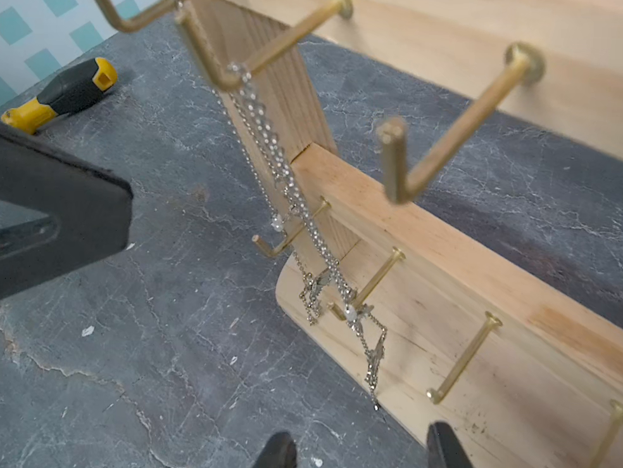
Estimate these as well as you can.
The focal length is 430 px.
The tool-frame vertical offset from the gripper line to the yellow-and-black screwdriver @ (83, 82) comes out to 2.1 centimetres up.
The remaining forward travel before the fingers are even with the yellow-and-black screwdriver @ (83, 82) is 35.1 centimetres.
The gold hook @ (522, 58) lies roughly 8.4 centimetres from the fingertips.
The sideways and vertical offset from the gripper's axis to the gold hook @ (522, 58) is 2.4 centimetres right and 8.0 centimetres up.
